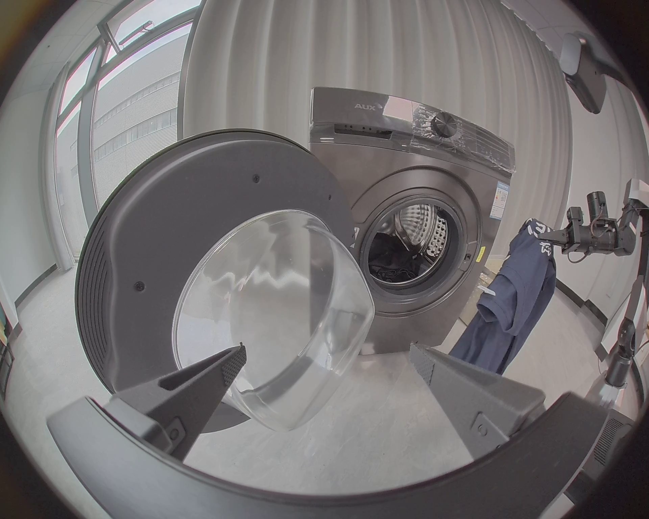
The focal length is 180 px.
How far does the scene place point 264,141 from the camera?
0.138 meters

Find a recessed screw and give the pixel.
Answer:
(481, 426)

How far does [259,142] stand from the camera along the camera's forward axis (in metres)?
0.134

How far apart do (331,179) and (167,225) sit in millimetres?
210

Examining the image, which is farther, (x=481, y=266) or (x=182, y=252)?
(x=481, y=266)

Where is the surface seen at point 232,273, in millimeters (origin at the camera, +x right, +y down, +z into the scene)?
(-92, 14, 164)

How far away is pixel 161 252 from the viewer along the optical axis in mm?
94

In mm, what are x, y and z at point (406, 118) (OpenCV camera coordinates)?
(172, -295, 283)

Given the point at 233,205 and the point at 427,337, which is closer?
the point at 233,205

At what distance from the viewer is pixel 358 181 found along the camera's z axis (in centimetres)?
35.6

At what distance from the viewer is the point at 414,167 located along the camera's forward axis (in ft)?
1.115

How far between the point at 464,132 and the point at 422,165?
0.151 meters

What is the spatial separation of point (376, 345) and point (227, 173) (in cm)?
69.1

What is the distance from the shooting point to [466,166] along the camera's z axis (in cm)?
32.6

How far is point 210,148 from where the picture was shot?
0.102 metres

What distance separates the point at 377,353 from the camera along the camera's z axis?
0.644 metres

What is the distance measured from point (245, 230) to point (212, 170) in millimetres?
62

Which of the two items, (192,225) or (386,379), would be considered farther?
(386,379)
